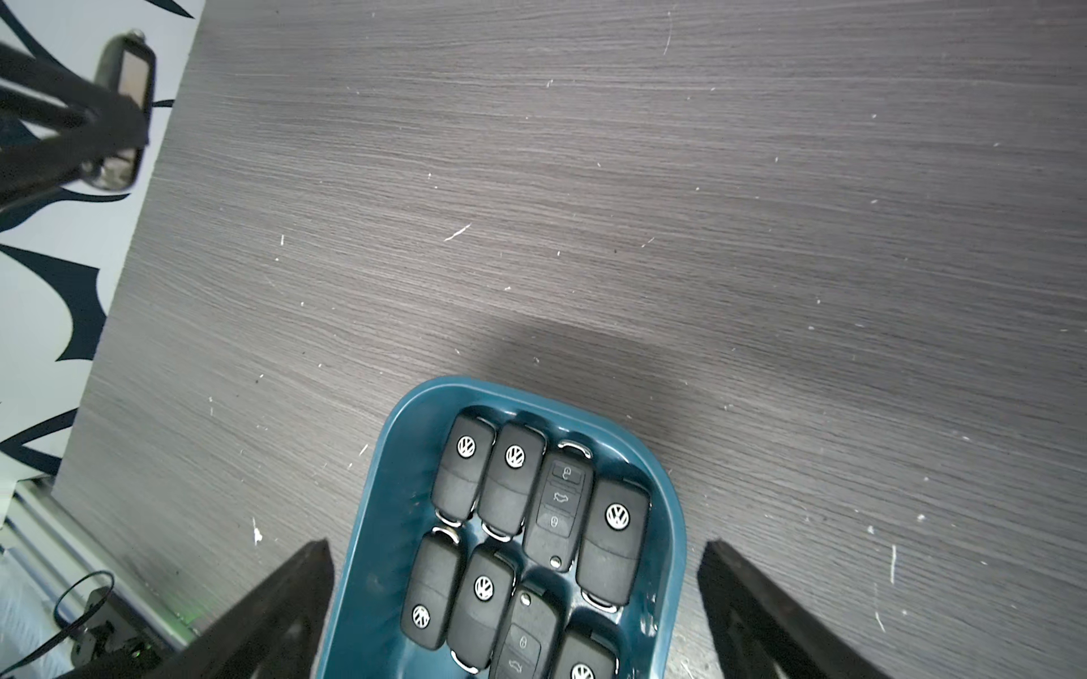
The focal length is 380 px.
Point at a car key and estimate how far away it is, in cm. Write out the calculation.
Pixel: (609, 557)
Edges: (599, 604), (624, 483)
Size in pixels = √((624 - 599)² + (604 - 483)²) = 124 px
Real size ≈ 6.6 cm
Distance from the camera = focal length · real size / size in pixels = 380 · 6.6 / 124 = 20.2 cm
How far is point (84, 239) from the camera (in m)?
0.454
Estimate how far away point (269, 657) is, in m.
0.073
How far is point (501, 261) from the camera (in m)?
0.283
